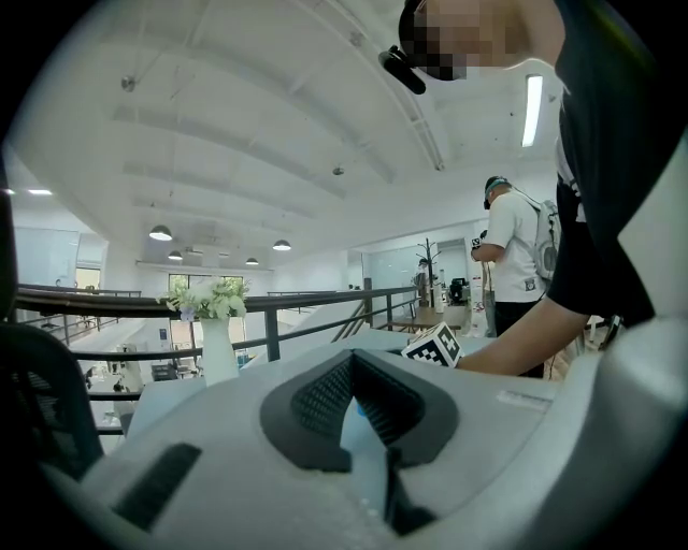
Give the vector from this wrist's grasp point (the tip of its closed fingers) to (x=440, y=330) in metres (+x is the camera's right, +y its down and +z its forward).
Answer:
(0.147, 0.046, 0.138)

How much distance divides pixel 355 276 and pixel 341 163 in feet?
11.580

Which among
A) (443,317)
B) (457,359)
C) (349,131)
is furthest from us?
(349,131)

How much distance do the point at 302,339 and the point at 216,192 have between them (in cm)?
456.1

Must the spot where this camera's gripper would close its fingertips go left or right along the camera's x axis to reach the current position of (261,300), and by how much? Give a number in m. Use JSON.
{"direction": "left", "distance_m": 0.462}

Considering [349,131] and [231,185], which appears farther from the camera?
[231,185]

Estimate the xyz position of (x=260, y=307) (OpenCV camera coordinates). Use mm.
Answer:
(-461, 184, 774)

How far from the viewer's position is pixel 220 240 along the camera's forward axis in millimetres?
5579

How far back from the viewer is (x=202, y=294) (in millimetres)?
268

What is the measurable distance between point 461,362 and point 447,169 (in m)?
4.368

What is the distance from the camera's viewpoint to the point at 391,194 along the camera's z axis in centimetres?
393.7

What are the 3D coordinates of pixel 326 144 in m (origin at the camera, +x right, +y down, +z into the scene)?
(-0.475, -2.653, 2.828)

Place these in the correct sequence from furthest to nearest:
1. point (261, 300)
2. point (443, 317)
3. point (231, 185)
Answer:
point (231, 185) > point (443, 317) > point (261, 300)

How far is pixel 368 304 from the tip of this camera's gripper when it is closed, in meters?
4.339

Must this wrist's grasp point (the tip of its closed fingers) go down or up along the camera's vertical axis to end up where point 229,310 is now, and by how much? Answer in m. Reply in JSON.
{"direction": "down", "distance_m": 0.039}

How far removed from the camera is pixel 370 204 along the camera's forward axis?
14.206ft

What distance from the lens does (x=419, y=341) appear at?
244 mm

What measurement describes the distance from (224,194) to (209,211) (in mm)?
1104

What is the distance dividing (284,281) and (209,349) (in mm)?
6552

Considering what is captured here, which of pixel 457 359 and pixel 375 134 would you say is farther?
pixel 375 134

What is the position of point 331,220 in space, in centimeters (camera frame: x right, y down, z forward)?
(-58.2, -171.9, 521.3)

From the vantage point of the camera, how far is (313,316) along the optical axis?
2.998 m

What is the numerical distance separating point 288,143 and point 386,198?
8.813 ft

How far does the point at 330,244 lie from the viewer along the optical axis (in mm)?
5217

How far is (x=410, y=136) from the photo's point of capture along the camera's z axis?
2506 mm

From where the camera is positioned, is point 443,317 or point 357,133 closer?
point 443,317

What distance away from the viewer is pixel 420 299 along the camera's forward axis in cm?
319.3
